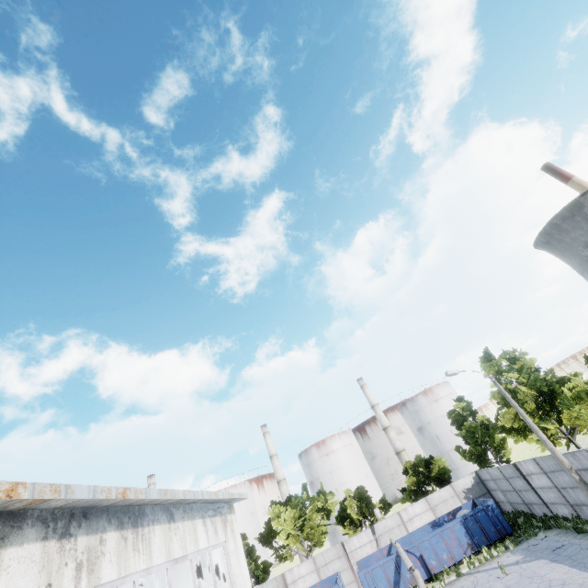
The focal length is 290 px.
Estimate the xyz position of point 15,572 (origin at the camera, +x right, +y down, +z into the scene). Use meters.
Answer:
(-3.17, 3.17, 3.34)

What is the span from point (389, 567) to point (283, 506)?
48.2 feet

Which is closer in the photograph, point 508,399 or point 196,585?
point 196,585

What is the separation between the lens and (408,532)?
27.8 metres

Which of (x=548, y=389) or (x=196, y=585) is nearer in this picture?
(x=196, y=585)

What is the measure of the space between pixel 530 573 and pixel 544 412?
30.2 ft

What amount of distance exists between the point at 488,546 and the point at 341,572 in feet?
43.8

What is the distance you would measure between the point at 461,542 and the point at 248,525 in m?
48.1

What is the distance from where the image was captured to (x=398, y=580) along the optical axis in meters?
21.1

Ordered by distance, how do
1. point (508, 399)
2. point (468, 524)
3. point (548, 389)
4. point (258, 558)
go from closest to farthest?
point (508, 399) → point (548, 389) → point (468, 524) → point (258, 558)

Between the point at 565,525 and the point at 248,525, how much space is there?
5477 centimetres

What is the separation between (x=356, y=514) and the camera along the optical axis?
96.7 feet

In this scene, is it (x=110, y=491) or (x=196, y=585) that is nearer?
(x=110, y=491)

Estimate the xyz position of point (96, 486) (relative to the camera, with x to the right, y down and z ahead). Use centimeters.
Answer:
(-296, 289, 442)

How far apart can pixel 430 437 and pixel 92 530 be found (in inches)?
2674

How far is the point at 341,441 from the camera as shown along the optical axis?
60219 mm

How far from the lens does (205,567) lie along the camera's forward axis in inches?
369

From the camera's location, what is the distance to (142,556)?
5297mm

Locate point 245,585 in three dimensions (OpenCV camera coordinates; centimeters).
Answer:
(-143, 865, 872)

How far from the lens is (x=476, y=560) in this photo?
67.5 feet

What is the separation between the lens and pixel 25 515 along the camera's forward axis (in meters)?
3.69

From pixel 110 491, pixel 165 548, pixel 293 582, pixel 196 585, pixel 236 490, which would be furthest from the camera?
pixel 236 490

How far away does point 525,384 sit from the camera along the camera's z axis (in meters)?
22.9
